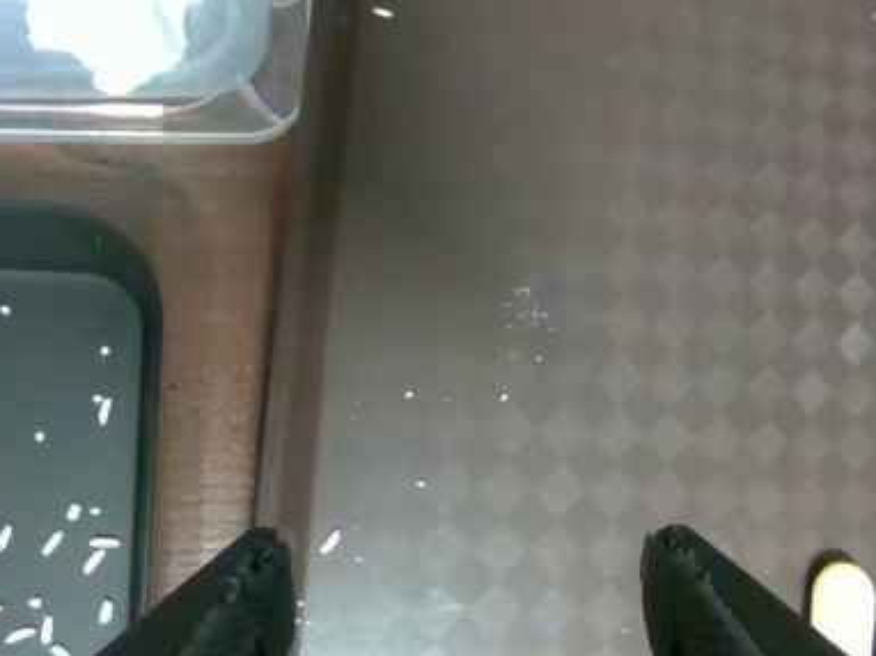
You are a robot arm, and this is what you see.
Sideways, where's the brown tray near [702, 280] compared to the fingertips?
A: 0.080 meters left
B: 0.080 meters right
B
Teleop check — nudging the hand 0.08 meters forward, would it still be short of the brown tray near [702, 280]?
A: No
B: Yes
B
